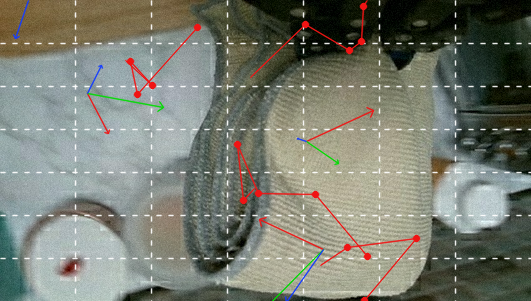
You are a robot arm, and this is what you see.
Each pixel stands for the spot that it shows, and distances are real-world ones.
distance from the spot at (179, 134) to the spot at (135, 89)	76 millimeters
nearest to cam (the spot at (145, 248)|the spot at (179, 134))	The spot at (145, 248)
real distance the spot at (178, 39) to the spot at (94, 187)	214 millimeters
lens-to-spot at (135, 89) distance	479 millimeters
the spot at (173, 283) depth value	374 millimeters
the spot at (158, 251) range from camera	365 millimeters
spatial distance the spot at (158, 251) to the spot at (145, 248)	12 millimeters
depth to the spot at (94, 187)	491 millimeters
